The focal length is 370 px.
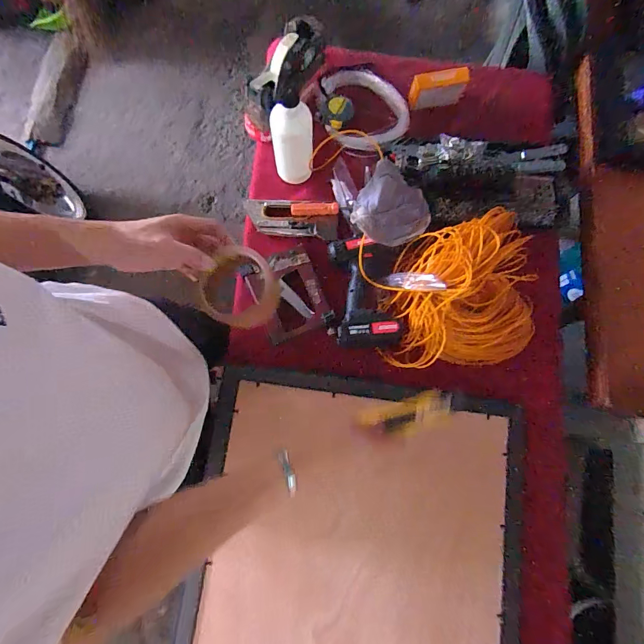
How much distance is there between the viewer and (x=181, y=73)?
5.484ft

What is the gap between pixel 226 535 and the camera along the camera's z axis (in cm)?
59.3

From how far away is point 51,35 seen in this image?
5.422 ft

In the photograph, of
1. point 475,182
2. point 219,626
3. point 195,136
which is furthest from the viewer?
point 195,136

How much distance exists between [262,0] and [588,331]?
1.929 m

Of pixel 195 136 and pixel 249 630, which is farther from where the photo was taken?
pixel 195 136

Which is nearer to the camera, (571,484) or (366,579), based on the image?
(366,579)

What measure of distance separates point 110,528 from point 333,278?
1.570 ft

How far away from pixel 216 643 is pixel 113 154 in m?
1.776

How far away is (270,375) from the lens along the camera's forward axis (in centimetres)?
64.7

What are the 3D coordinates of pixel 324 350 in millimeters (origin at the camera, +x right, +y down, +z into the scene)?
(4, 50, 651)

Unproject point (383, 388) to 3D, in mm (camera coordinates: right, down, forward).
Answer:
(105, 113, 632)

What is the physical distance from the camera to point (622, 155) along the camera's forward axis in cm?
70.2

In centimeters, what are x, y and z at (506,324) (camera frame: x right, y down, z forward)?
(31.0, 0.5, 62.3)

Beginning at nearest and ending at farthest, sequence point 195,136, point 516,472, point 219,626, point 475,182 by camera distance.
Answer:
point 219,626 → point 475,182 → point 516,472 → point 195,136

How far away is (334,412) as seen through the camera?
63.6 centimetres

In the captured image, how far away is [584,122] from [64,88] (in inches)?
79.42

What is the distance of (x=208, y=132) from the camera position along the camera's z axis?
5.261 ft

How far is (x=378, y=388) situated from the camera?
63.3cm

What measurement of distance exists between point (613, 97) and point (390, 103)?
432mm

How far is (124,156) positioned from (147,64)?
0.468m

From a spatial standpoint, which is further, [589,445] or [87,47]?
[87,47]

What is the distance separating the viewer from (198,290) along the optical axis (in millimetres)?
641
